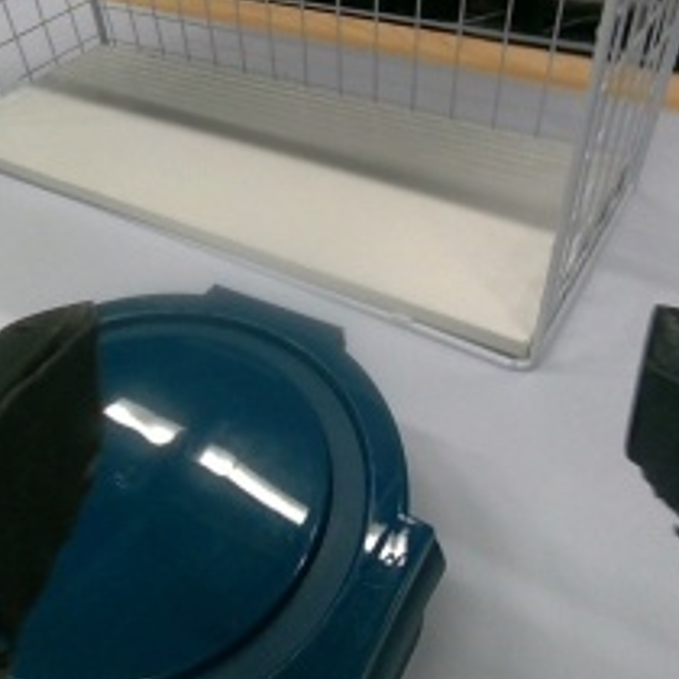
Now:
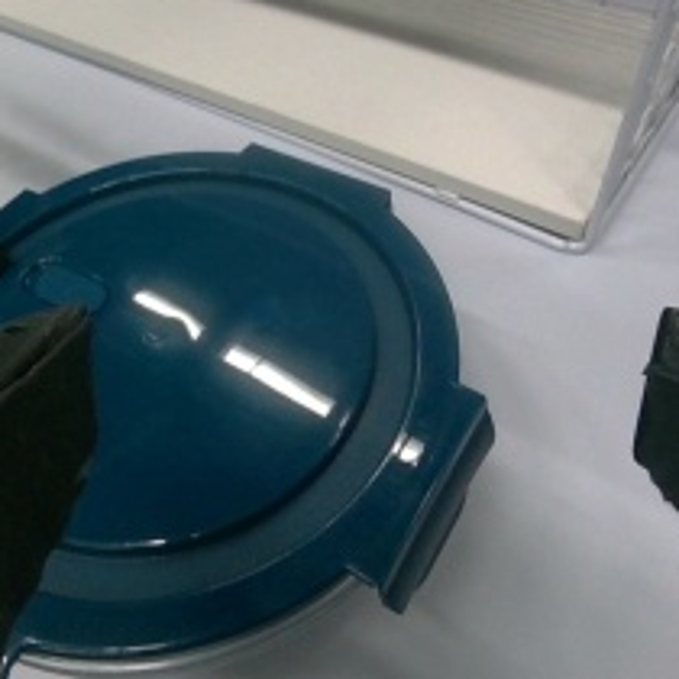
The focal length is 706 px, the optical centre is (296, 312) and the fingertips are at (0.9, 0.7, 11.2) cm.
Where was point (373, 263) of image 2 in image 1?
[327, 401]
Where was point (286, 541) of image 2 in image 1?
out of view
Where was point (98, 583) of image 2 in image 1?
out of view
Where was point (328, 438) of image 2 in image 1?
[286, 575]
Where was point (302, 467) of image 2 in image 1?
[264, 603]
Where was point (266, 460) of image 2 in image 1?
[230, 593]
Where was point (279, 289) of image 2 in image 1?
[239, 420]
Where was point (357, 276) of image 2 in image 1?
[313, 411]
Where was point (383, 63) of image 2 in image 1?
[338, 194]
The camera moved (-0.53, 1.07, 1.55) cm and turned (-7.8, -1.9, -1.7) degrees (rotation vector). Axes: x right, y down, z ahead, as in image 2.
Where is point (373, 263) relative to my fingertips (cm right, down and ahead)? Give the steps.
In image 1: (327, 401)
Lens distortion: small
Without the rotation = (327, 401) rotated by (7.8, 1.9, 1.7) degrees = (349, 306)
Parallax in y = 306 - 263 = 43 px
Pixels from centre = 306 - 312 = -6 px
Depth = (focal length * move down - pixels from centre * move ahead) / parallax = (706 * 1.07 - (-6) * 1.55) / 43 = (755.42 - (-9.3)) / 43 = 764.72 / 43 = 17.8 cm
Right of the camera = (x - centre x) * depth / focal length = (373 - 296) * 17.8 / 706 = 1.9 cm
Down from the camera = (y - centre y) * depth / focal length = (263 - 312) * 17.8 / 706 = -1.2 cm
From the fingertips = (right, down, depth) - fingertips = (1.9, -1.2, 17.8) - (0.9, 0.7, 11.2) = (1.0, -1.9, 6.6) cm
Is that point where the fingertips would close? no
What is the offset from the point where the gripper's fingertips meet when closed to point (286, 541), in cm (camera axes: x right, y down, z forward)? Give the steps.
In image 1: out of view, so can't triangulate
Estimated depth ≈ 14.2 cm
Right of the camera = (x - centre x) * depth / focal length = (286 - 296) * 14.2 / 706 = -0.2 cm
Down from the camera = (y - centre y) * depth / focal length = (541 - 312) * 14.2 / 706 = 4.6 cm
From the fingertips = (right, down, depth) - fingertips = (-0.2, 4.6, 14.2) - (0.9, 0.7, 11.2) = (-1.1, 3.9, 3.0) cm
Is that point where the fingertips would close? no
